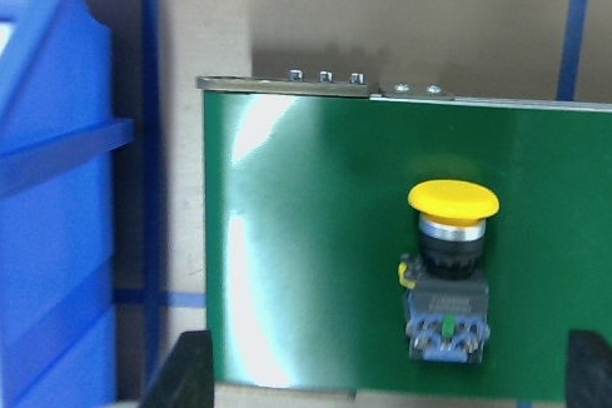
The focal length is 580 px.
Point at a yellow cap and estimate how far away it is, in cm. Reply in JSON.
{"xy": [456, 203], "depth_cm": 26.3}
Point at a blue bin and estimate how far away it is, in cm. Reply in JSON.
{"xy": [34, 143], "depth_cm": 24.9}
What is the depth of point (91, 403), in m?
0.337
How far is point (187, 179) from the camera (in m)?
0.348
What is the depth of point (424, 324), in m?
0.266
